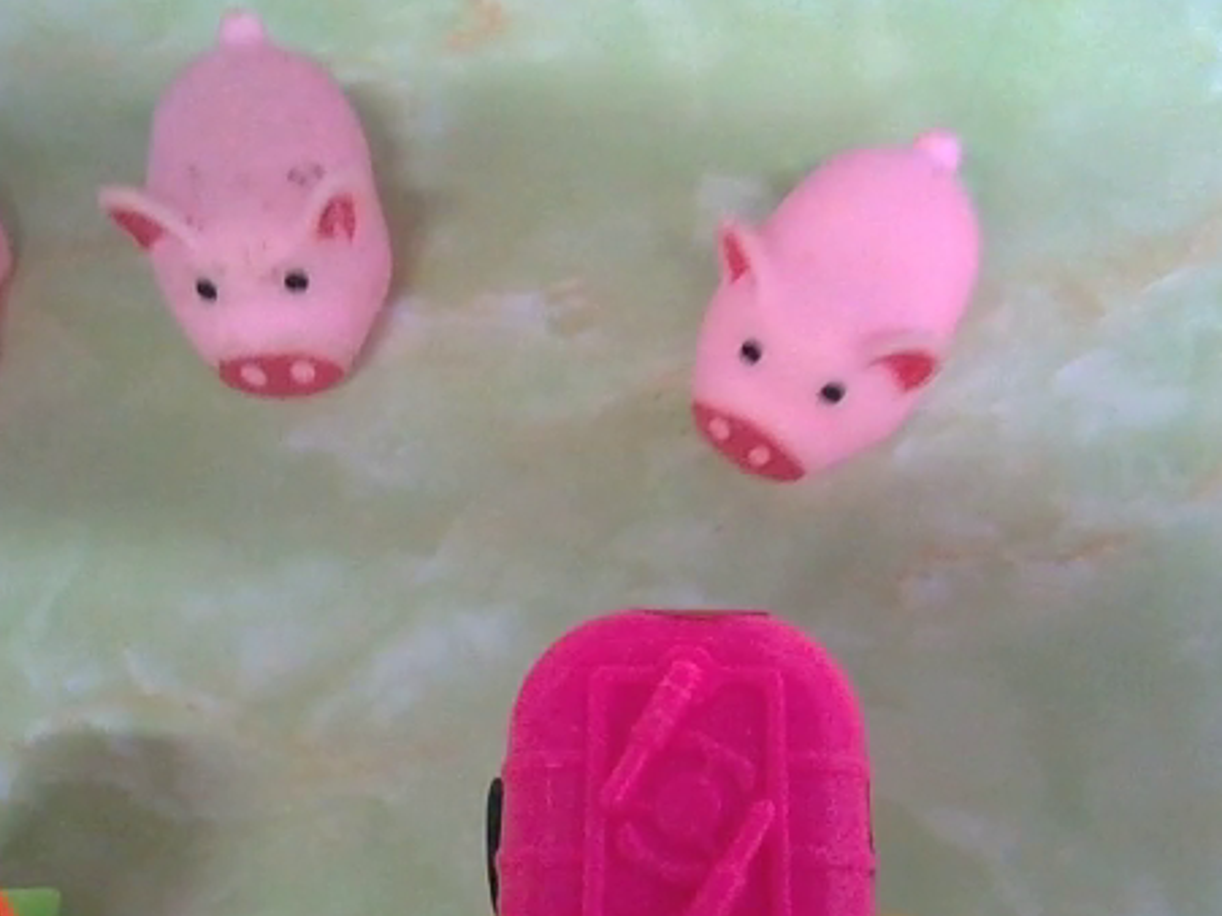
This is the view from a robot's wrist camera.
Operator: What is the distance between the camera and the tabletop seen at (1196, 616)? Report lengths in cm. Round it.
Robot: I'd estimate 15cm.
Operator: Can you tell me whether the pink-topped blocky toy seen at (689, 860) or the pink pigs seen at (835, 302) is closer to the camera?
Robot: The nearer one is the pink-topped blocky toy.
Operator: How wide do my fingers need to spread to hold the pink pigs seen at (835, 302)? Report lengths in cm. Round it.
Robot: About 3cm.
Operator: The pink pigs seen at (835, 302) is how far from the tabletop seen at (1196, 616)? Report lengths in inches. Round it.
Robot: Approximately 3in.
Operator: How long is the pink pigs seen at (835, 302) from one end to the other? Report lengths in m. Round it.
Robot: It measures roughly 0.04m.
